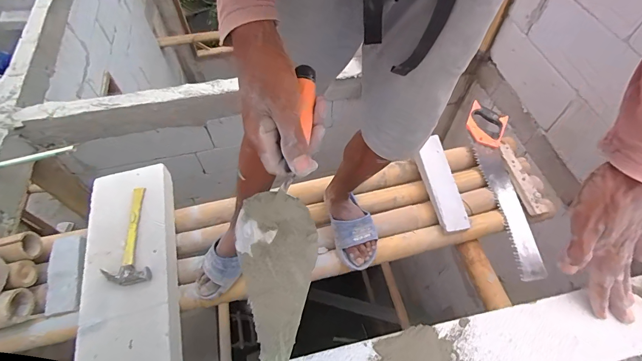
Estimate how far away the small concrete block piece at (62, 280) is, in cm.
87.7
